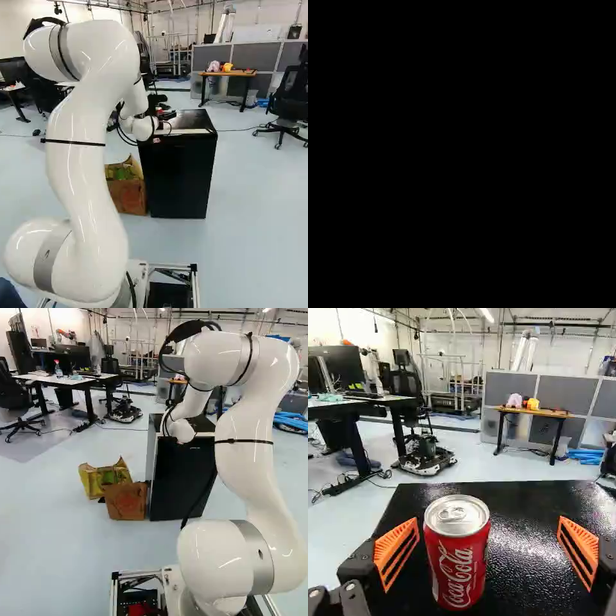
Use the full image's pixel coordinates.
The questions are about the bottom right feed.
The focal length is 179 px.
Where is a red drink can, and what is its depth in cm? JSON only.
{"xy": [457, 554], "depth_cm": 14.7}
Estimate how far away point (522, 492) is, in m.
0.399
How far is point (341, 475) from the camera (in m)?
1.950
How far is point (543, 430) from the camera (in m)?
2.956
